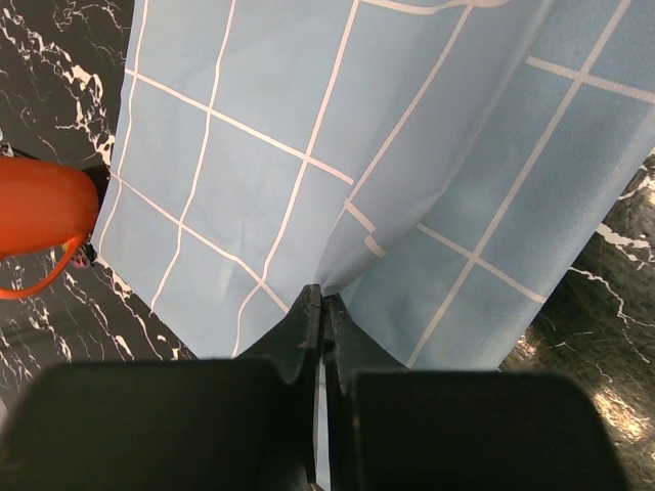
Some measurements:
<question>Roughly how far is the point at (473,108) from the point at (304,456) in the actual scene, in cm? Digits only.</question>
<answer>15.5</answer>
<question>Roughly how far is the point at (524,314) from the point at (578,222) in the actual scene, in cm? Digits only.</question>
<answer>4.4</answer>
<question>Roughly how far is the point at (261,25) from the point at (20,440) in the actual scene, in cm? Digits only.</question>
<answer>24.3</answer>
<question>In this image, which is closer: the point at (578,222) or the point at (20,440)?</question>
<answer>point at (20,440)</answer>
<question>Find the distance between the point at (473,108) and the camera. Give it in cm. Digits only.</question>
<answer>17.0</answer>
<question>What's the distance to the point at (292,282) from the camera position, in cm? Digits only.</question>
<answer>23.6</answer>
